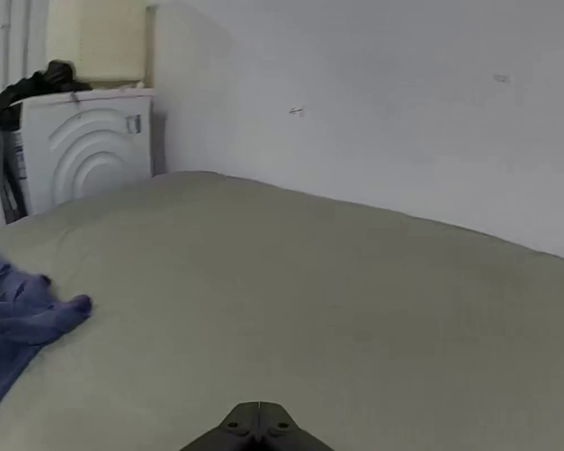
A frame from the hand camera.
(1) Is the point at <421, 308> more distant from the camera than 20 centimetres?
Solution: yes
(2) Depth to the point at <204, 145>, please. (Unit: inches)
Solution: I'd estimate 50.2 inches.
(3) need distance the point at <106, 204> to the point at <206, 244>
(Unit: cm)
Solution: ~44.2 centimetres
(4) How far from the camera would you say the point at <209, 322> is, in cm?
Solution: 38.5 centimetres from the camera.
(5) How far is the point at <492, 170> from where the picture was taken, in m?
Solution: Approximately 0.827 metres.
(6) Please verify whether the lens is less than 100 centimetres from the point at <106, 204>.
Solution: yes
